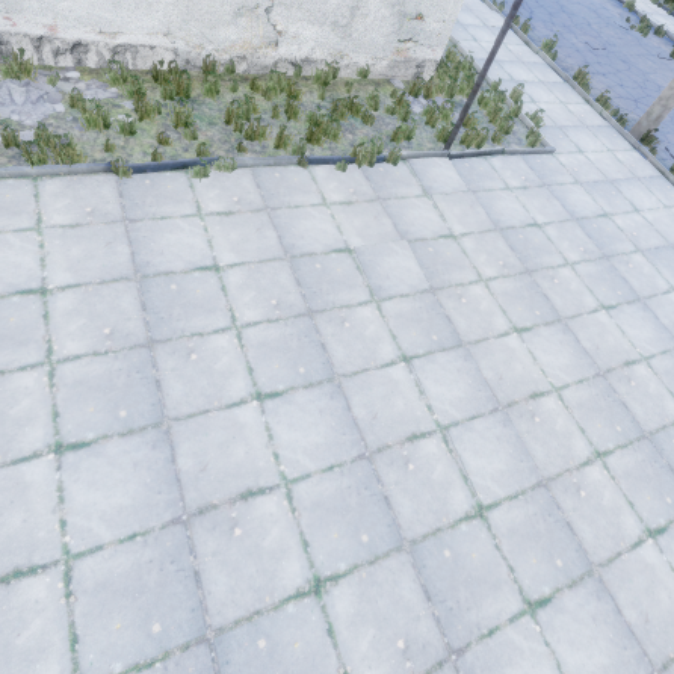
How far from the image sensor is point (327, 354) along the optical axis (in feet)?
20.5

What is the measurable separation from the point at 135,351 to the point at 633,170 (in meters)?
11.6

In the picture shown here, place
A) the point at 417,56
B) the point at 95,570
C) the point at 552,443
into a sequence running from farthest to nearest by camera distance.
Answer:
the point at 417,56 → the point at 552,443 → the point at 95,570

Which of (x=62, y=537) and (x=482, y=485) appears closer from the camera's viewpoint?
(x=62, y=537)

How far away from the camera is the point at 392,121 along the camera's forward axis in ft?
31.5

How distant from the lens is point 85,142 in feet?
23.8

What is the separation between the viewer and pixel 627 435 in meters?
6.65

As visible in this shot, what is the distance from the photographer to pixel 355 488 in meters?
5.43

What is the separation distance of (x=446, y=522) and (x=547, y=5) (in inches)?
754

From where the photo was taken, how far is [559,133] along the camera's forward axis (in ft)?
36.3

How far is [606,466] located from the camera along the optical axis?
632 cm

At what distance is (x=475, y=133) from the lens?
9429 millimetres

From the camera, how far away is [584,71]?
1282cm

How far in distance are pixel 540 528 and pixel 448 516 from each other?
1.13 metres

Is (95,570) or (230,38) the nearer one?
(95,570)

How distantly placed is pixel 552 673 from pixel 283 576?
277 centimetres

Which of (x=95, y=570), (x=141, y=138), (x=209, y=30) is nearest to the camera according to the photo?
(x=95, y=570)

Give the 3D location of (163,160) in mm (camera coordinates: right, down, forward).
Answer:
(-2608, -2695, 7236)

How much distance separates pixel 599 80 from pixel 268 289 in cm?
1330

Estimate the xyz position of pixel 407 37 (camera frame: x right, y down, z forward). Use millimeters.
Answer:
(1522, -6478, 9773)

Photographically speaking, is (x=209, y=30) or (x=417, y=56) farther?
(x=417, y=56)

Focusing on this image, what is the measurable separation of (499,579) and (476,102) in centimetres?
1009

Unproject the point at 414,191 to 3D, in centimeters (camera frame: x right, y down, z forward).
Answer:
(143, -267, 850)
